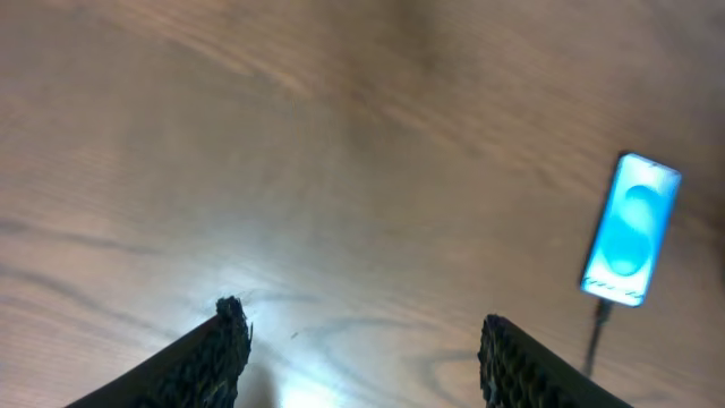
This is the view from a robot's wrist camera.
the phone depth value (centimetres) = 40
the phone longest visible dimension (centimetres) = 16
